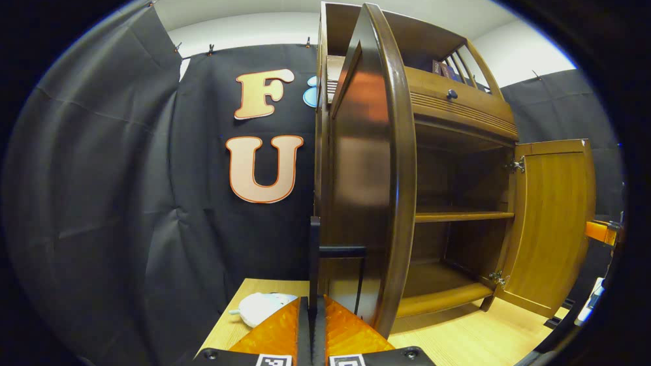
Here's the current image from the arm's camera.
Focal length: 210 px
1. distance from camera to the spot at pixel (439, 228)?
The spot at pixel (439, 228) sits about 76.5 cm away.
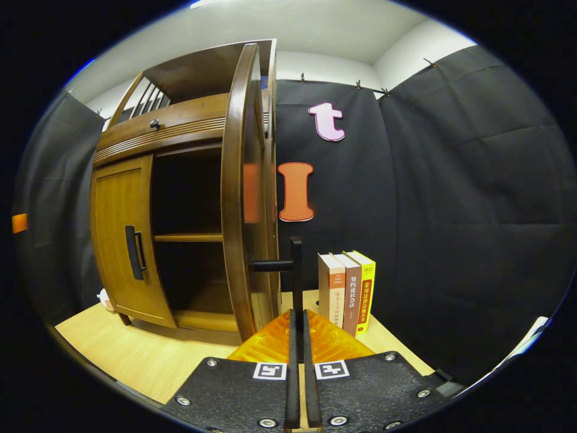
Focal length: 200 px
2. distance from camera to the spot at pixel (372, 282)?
The spot at pixel (372, 282) sits about 46.3 cm away.
